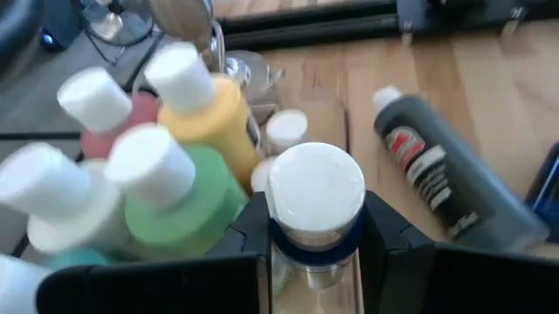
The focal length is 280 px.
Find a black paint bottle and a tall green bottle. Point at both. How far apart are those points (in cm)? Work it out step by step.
Black paint bottle: at (490, 221), depth ≈ 17.2 cm
Tall green bottle: at (187, 200), depth ≈ 12.2 cm
Gap across the image ≈ 17.1 cm
Depth gap = 17.2 - 12.2 = 5.0 cm
Total distance = sqrt(gap across the image^2 + depth gap^2) = sqrt(17.1^2 + 5.0^2) = 17.8 cm
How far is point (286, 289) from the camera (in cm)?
22.1
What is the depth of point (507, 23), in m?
0.31
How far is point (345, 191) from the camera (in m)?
0.09
